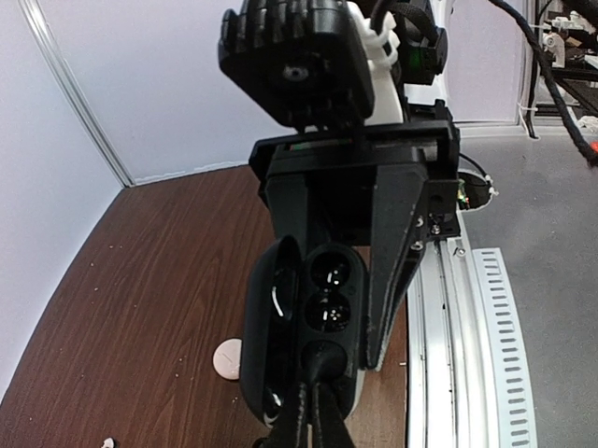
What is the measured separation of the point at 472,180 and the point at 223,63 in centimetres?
47.3

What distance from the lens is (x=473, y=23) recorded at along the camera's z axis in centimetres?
42.3

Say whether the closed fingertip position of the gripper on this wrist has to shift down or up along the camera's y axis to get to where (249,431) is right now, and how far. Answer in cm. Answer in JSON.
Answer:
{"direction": "down", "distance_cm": 15.6}

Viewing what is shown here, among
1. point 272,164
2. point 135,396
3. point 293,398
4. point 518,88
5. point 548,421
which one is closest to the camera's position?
point 293,398

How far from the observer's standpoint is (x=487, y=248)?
0.36 m

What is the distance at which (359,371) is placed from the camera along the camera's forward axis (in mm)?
99

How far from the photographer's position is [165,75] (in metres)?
0.58

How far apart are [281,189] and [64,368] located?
21.02 inches

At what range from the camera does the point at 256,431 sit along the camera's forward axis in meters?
0.28

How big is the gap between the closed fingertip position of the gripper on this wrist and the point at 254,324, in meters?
0.03

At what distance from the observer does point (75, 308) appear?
0.48 m

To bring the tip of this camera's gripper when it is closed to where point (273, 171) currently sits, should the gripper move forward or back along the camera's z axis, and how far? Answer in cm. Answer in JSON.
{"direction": "forward", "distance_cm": 4.3}

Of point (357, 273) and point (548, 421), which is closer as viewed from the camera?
point (357, 273)

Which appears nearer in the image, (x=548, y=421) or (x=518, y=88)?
(x=548, y=421)

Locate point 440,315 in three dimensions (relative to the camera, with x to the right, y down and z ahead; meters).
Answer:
(0.150, 0.091, 0.324)

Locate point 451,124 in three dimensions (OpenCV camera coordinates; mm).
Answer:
(64, -49, 124)

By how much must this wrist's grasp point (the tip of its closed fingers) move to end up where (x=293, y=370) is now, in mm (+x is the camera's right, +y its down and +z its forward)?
(-6, -6, 8)

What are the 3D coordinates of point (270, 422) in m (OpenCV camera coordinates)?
(-0.012, 0.060, 0.087)

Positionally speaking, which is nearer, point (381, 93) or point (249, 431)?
point (381, 93)

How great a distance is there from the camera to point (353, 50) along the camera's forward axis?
70 millimetres

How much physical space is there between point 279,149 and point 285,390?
0.337ft

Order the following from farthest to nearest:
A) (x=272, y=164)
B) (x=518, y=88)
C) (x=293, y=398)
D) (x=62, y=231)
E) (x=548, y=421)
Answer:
1. (x=62, y=231)
2. (x=518, y=88)
3. (x=548, y=421)
4. (x=272, y=164)
5. (x=293, y=398)

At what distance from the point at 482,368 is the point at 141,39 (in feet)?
2.64

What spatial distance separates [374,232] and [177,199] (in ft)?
2.00

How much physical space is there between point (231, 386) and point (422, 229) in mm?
292

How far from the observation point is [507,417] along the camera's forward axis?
0.734 feet

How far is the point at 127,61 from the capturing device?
55.6cm
